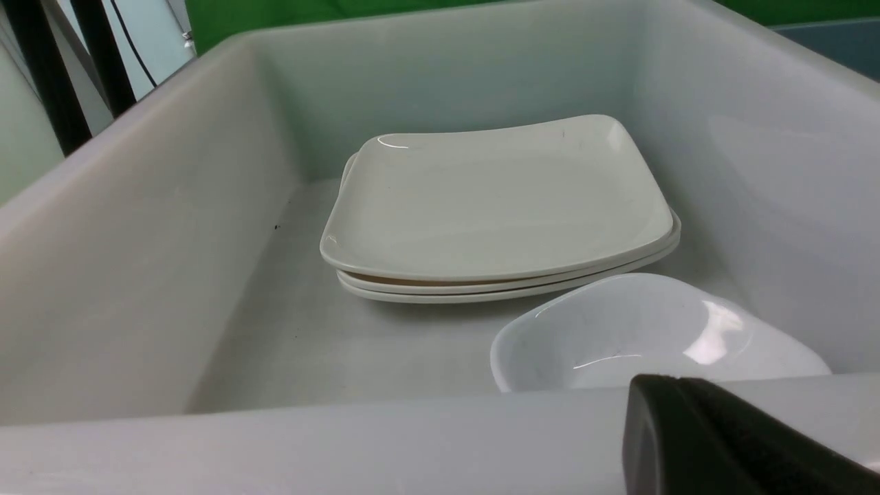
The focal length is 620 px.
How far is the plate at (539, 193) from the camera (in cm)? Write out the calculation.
Actual size: about 23.8 cm
Opposite edges: (328, 218), (657, 186)
Size in pixels = sqrt((657 - 328)^2 + (218 - 186)^2) = 331 px
Distance from the camera = focal length * actual size / size in pixels = 620 * 23.8 / 331 = 44.6 cm
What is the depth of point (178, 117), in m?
0.39
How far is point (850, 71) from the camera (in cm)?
31.2
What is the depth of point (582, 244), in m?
0.41
